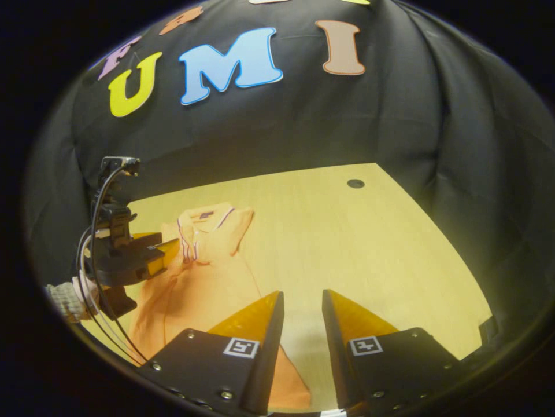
[request] Between the spot at (292, 303) and the spot at (337, 99), how far is it?
[A] 25.7 inches
[B] 50.1 inches
[reply] A
[request] Between the spot at (319, 266) and the spot at (292, 308), how far is it?
[A] 6.1 inches
[B] 4.1 inches
[C] 9.1 inches
[reply] B
[request] Between the spot at (187, 321) and the spot at (425, 152), how far is it?
[A] 36.8 inches
[B] 20.2 inches
[C] 66.9 inches
[reply] A
[request] The spot at (187, 321) or the spot at (337, 99): which one is farther away from the camera?
[A] the spot at (337, 99)
[B] the spot at (187, 321)
[reply] A
[request] How far away from the viewer does the spot at (292, 303) sit?
[A] 5.0 inches
[B] 22.0 inches
[C] 10.5 inches
[D] 46.4 inches
[reply] C
[request] which one closer to camera, the spot at (425, 152) or the spot at (298, 341)?
[A] the spot at (298, 341)
[B] the spot at (425, 152)
[reply] A
